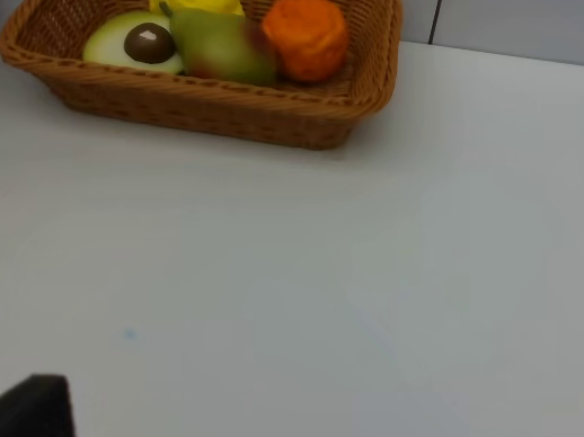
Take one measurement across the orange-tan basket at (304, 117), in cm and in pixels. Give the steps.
True size ≈ 29.7 cm
Edges: (12, 14), (397, 71)
Size in pixels = √((397 − 12)² + (71 − 14)²) = 389 px
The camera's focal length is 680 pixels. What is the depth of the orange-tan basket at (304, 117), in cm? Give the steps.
Depth = focal length × true size / size in pixels = 680 × 29.7 / 389 = 51.9 cm
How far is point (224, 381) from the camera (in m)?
0.407
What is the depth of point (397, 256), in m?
0.485
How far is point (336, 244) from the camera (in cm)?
48.7
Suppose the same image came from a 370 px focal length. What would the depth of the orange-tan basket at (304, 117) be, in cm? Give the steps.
Depth = focal length × true size / size in pixels = 370 × 29.7 / 389 = 28.2 cm
